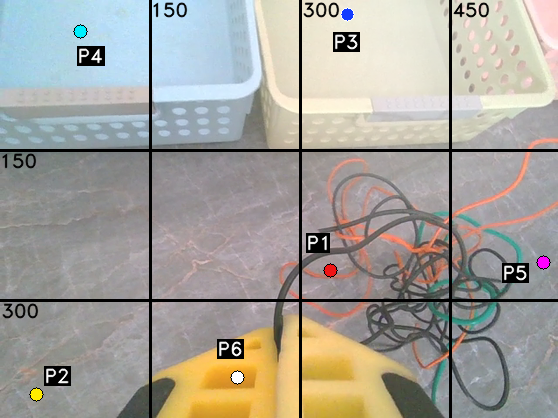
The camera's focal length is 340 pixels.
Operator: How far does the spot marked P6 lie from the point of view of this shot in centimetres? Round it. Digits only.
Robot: 7
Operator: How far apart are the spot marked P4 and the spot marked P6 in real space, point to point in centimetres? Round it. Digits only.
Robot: 33
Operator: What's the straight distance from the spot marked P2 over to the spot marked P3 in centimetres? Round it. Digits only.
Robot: 41
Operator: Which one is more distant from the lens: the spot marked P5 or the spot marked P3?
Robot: spot marked P3
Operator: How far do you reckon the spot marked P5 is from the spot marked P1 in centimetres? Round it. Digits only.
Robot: 19
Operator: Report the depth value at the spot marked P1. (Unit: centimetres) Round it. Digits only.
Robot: 27
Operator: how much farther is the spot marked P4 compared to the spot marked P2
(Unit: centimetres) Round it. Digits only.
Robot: 8
